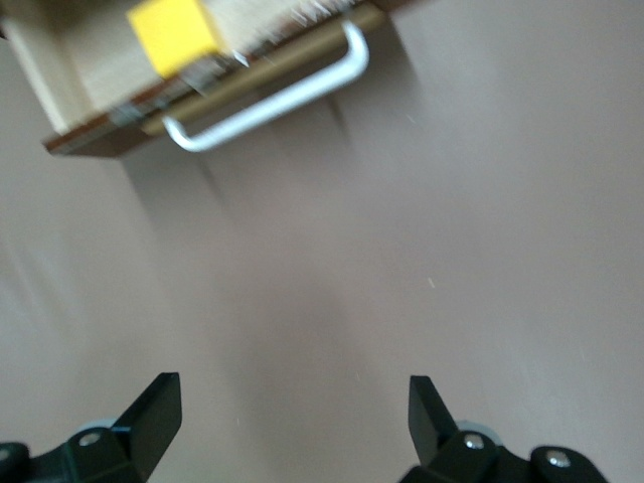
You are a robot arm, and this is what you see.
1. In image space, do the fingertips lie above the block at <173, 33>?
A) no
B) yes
A
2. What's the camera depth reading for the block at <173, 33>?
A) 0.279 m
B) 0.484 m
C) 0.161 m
A
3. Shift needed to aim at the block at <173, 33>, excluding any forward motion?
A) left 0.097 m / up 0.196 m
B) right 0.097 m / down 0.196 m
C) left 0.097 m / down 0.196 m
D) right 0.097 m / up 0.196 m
A
